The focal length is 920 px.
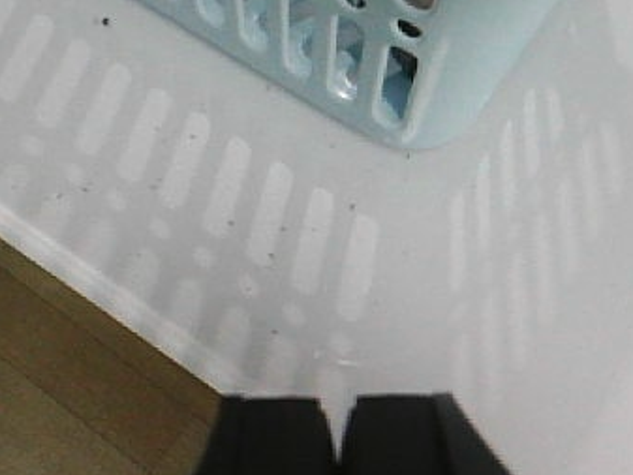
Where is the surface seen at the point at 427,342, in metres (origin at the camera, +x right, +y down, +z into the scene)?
(0.040, 0.038, 0.335)

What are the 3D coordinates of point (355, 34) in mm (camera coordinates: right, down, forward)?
(14, -70, 318)

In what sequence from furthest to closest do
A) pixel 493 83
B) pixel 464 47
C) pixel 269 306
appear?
pixel 269 306 → pixel 493 83 → pixel 464 47

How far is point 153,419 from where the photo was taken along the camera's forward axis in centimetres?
111.4

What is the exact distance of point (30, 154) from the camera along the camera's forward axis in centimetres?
35.1

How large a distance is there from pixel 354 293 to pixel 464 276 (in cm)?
4.3

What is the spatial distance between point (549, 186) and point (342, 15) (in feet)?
0.403

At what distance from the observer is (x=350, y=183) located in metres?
0.356

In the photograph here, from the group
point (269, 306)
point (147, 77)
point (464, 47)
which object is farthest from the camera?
point (147, 77)

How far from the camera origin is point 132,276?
33.6 centimetres

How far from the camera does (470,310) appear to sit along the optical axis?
0.341 m

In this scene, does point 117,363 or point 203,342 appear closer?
point 203,342

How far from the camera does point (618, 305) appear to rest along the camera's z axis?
0.346m

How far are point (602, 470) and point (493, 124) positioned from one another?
0.451 ft

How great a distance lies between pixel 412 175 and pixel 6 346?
892 mm

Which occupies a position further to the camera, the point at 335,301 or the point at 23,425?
the point at 23,425

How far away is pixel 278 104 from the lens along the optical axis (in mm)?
367

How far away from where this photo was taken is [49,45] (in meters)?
0.370

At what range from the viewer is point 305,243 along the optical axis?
0.346 meters

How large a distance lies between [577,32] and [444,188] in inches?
3.82

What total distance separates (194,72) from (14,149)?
0.076m

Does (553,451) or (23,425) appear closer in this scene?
(553,451)

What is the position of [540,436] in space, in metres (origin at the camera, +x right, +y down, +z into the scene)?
(0.078, 0.069, 0.325)
